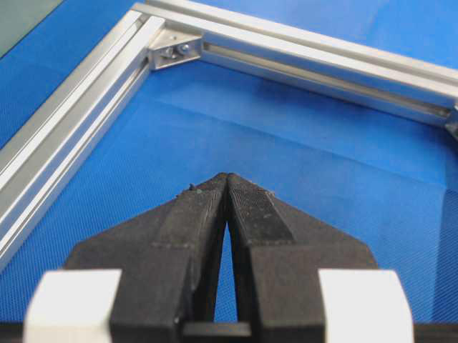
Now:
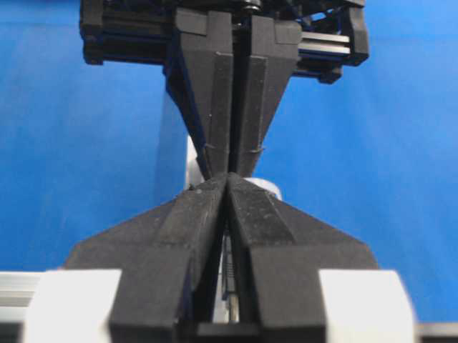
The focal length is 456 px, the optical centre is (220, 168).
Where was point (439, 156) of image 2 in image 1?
out of view
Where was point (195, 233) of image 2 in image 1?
on the gripper
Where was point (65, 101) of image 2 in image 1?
hidden
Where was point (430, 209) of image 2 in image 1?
out of view
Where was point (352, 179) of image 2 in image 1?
out of view
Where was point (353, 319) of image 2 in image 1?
on the gripper
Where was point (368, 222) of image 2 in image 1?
out of view
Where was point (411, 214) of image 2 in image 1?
out of view
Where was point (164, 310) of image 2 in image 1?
on the gripper
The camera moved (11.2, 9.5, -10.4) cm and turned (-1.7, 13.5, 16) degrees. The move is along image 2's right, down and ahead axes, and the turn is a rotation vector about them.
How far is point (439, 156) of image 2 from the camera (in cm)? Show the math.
In image 1: out of view, so can't triangulate
Depth by eye ≈ 32.6 cm
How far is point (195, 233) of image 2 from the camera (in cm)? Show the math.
In image 1: it moves with the camera, so can't triangulate
Depth by eye ≈ 8.9 cm
